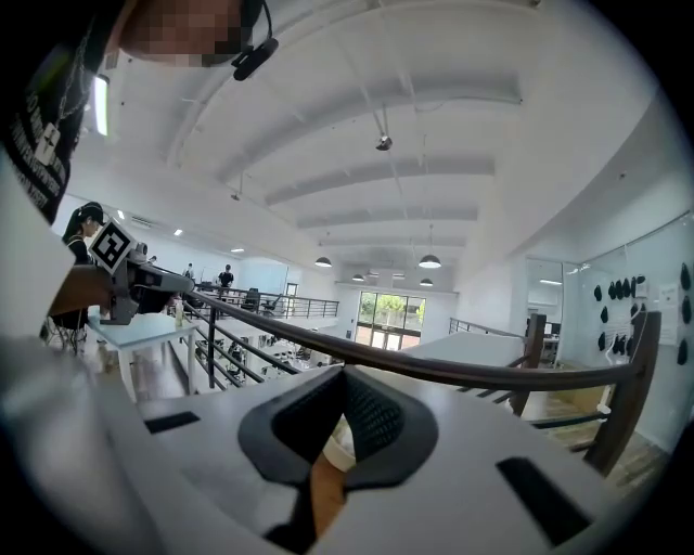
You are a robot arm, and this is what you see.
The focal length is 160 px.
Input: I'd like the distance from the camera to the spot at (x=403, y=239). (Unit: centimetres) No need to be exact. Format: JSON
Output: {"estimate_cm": 517}
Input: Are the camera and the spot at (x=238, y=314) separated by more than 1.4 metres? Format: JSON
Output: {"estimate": false}
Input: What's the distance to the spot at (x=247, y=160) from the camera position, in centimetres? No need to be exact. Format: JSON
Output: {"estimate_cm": 246}
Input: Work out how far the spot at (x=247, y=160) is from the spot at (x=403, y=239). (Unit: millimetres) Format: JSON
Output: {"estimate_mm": 4744}
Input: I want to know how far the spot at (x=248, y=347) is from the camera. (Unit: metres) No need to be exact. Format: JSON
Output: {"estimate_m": 0.98}
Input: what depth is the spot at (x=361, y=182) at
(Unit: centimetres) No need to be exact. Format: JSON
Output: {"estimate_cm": 302}
